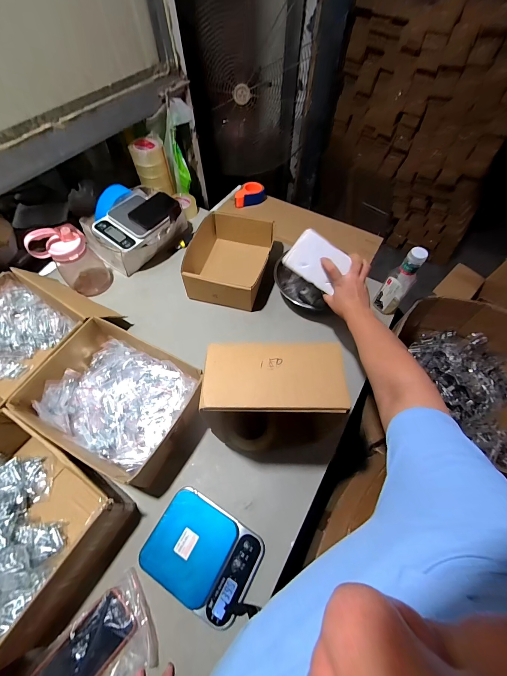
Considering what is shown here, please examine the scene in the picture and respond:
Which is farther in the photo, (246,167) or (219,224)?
(246,167)

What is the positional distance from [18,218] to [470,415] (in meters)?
1.646

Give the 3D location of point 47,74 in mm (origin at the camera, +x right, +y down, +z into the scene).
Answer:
(-491, -627, 639)

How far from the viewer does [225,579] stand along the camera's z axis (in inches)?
18.88

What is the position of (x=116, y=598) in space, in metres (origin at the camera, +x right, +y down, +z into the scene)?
(-0.238, 0.451, 0.466)

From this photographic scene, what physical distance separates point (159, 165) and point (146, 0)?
0.390m

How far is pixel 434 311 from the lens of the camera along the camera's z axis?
0.791 metres

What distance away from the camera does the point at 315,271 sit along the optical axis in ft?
1.959

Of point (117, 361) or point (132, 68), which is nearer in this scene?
point (117, 361)

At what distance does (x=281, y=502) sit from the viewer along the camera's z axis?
0.549m

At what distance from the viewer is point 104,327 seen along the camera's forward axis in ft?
2.104

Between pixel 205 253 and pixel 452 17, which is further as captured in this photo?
pixel 452 17

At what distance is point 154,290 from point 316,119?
1903mm

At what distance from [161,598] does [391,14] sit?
2467 mm

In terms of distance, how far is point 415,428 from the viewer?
299 millimetres

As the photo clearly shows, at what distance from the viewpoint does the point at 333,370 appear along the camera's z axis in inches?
15.17

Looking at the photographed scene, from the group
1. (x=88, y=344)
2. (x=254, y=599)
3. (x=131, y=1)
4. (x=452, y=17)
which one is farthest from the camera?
(x=452, y=17)

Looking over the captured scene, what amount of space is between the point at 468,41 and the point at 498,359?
63.70 inches

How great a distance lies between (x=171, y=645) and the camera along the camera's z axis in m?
0.466

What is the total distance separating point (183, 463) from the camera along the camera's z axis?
588 millimetres

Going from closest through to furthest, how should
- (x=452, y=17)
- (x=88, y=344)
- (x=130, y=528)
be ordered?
(x=130, y=528), (x=88, y=344), (x=452, y=17)

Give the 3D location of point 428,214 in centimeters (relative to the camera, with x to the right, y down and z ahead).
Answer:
(126.7, -89.5, 194.5)

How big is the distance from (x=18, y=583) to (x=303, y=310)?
792 mm
